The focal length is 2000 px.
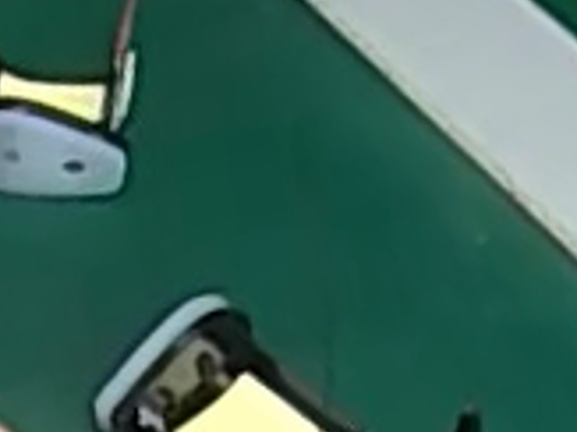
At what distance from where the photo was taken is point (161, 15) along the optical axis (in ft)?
1.574

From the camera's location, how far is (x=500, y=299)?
1.423ft

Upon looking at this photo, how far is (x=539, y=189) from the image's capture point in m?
0.456

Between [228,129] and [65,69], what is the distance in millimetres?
43

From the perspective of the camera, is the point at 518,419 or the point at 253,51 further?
the point at 253,51

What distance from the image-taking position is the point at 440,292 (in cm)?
43.2

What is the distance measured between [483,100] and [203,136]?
6.8cm

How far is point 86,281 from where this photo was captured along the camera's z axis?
16.96 inches

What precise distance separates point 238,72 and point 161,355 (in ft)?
0.315

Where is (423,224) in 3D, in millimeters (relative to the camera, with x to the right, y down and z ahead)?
(30, 2, 444)

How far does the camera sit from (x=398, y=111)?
469mm

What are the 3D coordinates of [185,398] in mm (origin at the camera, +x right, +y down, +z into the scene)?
(-21, 37, 404)

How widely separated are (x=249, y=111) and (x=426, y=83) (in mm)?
44

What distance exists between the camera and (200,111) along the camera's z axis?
1.513 ft

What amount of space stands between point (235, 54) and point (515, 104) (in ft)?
0.221

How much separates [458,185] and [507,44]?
4.7cm

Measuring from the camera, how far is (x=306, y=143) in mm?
457

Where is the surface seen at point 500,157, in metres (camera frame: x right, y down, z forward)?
(0.049, -0.014, 0.462)

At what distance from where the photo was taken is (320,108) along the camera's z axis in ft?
1.531

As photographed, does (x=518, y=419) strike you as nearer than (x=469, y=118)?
Yes
